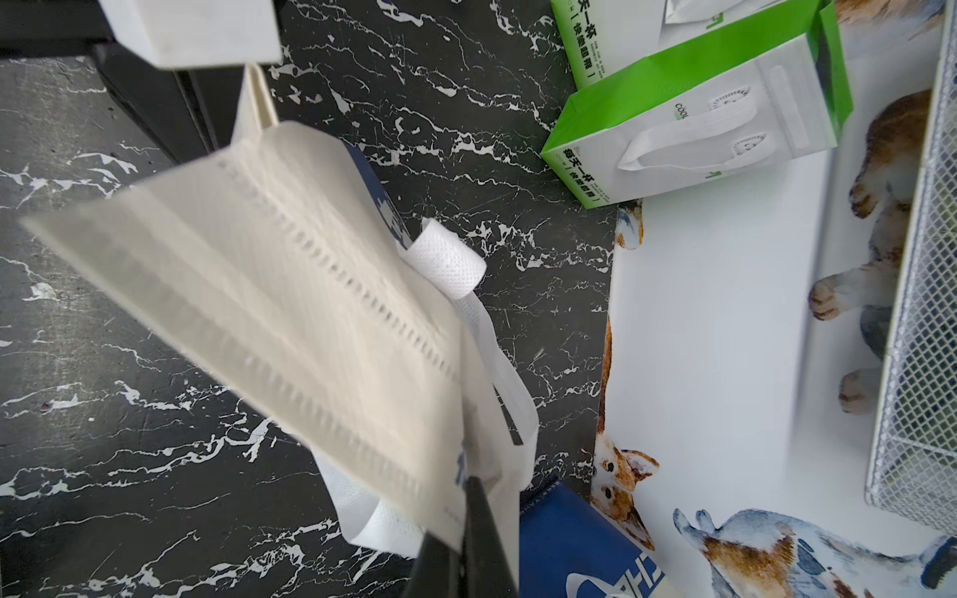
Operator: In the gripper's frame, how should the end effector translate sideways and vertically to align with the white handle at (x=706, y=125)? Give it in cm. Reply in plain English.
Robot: It's 21.9 cm right and 8.7 cm up.
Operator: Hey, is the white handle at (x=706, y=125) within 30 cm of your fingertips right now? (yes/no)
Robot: No.
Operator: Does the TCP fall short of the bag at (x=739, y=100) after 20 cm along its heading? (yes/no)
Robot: Yes.
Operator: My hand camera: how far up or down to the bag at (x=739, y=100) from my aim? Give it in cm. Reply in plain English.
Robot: It's 10.5 cm up.
